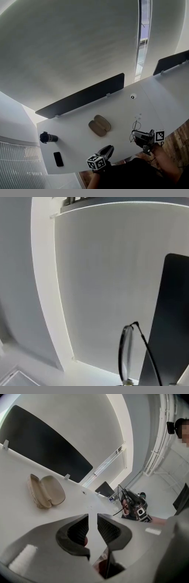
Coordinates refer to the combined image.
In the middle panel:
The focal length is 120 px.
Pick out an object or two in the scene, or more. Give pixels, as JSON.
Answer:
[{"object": "glasses", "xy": [127, 350]}]

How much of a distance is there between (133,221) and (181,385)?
901mm

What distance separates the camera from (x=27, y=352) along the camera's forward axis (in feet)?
4.471

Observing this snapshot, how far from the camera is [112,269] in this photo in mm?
669

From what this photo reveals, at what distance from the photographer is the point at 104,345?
0.849 metres

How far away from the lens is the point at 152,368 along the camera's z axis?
471mm

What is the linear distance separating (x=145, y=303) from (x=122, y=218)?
0.465 m

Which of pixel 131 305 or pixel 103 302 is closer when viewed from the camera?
pixel 131 305

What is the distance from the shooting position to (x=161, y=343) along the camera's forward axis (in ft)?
1.362

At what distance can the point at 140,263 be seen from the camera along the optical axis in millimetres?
576

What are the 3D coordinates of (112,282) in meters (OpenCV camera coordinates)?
(0.098, -0.053, 0.690)

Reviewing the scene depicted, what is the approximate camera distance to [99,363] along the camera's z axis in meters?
0.946

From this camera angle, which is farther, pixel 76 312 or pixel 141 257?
pixel 76 312

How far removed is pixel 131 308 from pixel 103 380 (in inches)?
29.27

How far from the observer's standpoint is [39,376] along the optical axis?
1.010 m

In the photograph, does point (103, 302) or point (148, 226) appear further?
point (103, 302)

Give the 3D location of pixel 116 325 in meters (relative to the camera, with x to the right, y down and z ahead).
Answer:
(0.141, 0.225, 0.741)

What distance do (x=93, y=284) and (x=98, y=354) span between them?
1.969 ft
